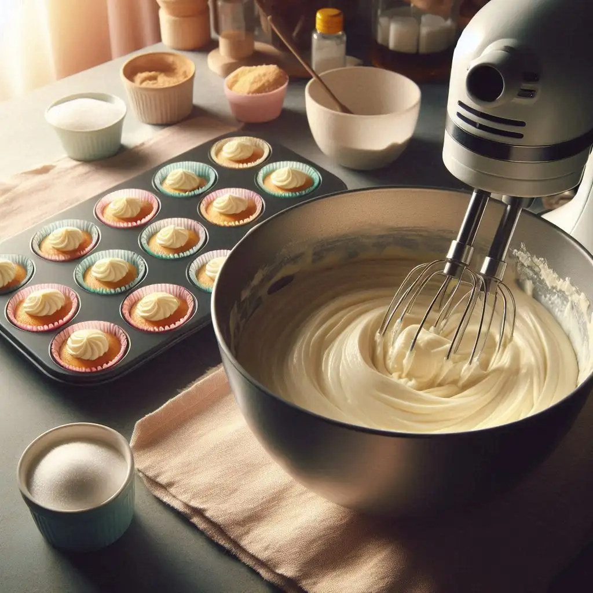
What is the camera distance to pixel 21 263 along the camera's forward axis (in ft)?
3.05

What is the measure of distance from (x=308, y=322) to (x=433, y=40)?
0.70 m

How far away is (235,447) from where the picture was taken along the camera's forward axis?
0.71 metres

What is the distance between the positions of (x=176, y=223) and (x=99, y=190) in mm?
151

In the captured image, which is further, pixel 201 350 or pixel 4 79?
pixel 4 79

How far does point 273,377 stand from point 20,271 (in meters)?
0.43

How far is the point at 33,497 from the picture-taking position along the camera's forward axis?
60 cm

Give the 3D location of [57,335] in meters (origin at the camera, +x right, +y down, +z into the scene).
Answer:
(-0.27, 0.04, 0.82)

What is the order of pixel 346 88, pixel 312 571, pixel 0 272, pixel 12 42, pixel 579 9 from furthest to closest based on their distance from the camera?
1. pixel 12 42
2. pixel 346 88
3. pixel 0 272
4. pixel 312 571
5. pixel 579 9

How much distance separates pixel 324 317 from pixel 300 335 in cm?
4

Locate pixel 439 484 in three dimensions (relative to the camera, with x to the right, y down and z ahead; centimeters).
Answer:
(10, 13, 51)

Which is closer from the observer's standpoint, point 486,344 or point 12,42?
point 486,344

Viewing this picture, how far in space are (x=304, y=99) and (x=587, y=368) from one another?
0.80m

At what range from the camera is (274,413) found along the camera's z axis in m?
0.51

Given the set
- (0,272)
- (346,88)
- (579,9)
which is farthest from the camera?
(346,88)

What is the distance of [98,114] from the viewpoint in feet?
3.67

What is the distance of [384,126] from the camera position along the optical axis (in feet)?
3.39

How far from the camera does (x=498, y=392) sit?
633mm

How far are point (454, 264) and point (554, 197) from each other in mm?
472

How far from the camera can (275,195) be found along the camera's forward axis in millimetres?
1048

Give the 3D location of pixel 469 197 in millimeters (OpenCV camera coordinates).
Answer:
(167, -95, 698)

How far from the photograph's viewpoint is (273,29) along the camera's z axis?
1330 mm

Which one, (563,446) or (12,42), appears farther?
(12,42)
